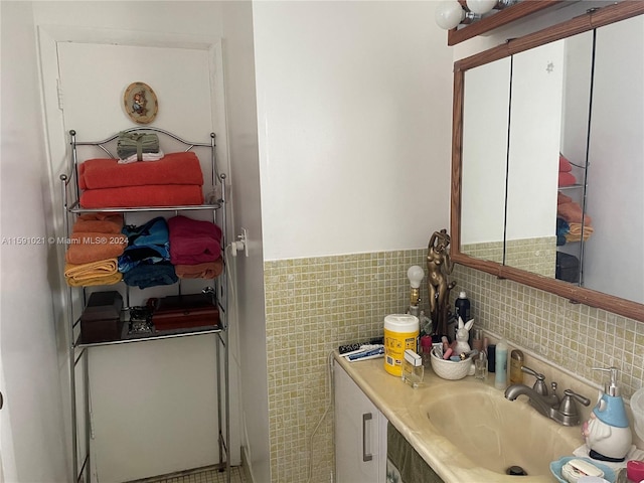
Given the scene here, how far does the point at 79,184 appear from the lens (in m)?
1.85

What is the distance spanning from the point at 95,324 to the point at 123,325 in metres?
0.16

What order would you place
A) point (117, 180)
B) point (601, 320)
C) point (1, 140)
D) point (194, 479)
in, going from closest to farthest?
1. point (601, 320)
2. point (1, 140)
3. point (117, 180)
4. point (194, 479)

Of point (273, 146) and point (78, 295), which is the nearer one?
point (273, 146)

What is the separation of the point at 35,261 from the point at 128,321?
47cm

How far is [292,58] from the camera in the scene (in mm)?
1528

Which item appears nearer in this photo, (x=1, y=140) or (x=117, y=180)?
(x=1, y=140)

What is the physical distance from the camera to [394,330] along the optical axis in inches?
58.2

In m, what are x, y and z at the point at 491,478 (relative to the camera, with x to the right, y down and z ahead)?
(0.35, 0.49, 1.00)

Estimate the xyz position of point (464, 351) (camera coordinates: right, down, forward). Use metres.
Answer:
(0.44, 0.34, 1.50)

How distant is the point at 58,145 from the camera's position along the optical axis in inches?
78.7

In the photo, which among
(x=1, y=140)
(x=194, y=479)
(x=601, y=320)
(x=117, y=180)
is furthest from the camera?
(x=194, y=479)

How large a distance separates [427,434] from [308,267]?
67 cm

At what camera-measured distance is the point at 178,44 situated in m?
2.10

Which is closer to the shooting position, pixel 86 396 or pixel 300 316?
pixel 300 316

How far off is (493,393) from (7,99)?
1.71 m

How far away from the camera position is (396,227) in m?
1.71

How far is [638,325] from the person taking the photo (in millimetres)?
1058

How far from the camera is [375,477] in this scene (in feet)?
4.59

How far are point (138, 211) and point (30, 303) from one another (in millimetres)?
642

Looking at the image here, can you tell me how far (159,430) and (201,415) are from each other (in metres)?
0.20

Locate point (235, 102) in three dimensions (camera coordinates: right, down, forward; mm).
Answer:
(-345, -559, 1935)

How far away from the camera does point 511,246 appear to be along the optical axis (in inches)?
52.6
